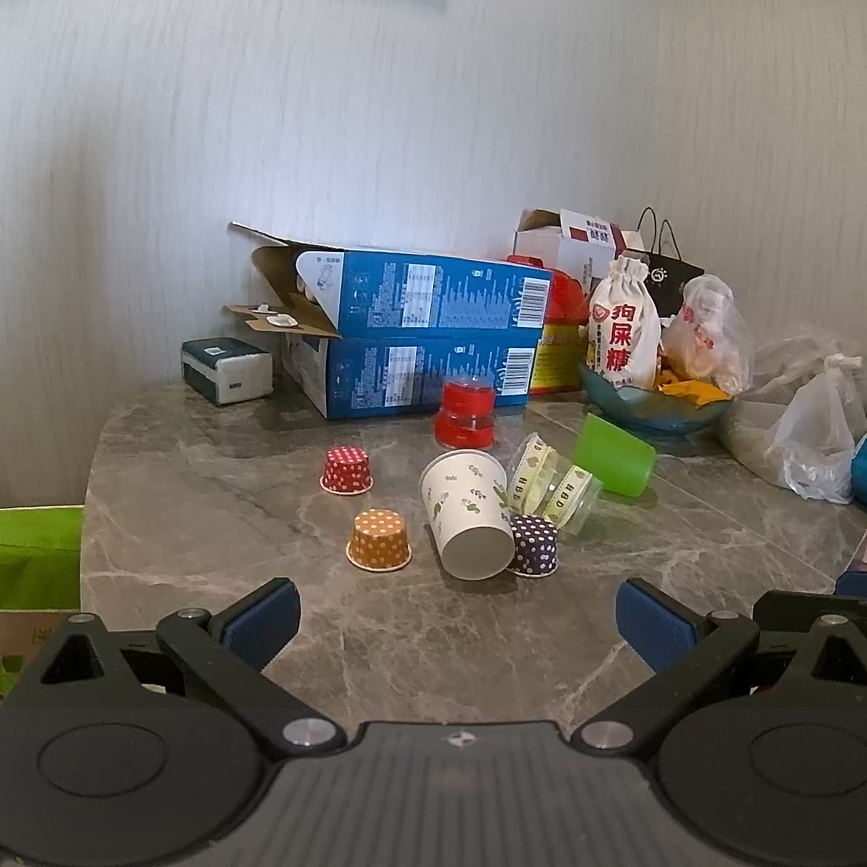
- 7.9 cm wide hole, the white paper cup at pixel (462, 487) pass or not
Yes or no?
- yes
- How long is it, the white paper cup at pixel (462, 487)?
- 10.1 cm.
- Next: the white paper cup at pixel (462, 487) or the green plastic cup at pixel (620, 459), which is closer to the camera?
- The white paper cup is nearer.
